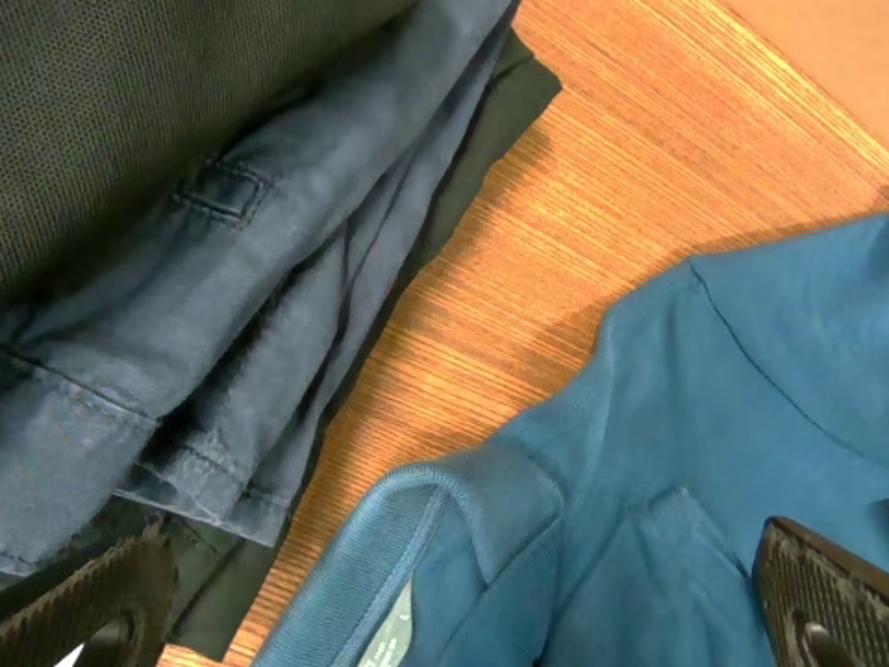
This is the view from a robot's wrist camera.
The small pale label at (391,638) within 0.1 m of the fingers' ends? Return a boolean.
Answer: False
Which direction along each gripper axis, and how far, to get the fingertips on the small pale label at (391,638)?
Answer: 0.030 m to the left, 0.136 m down, 0.086 m forward
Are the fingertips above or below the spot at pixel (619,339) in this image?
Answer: Below
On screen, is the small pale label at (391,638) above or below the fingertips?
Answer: Below
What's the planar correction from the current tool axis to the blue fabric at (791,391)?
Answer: 0.169 m to the right, 0.092 m down
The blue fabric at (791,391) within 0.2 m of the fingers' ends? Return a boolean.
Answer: False
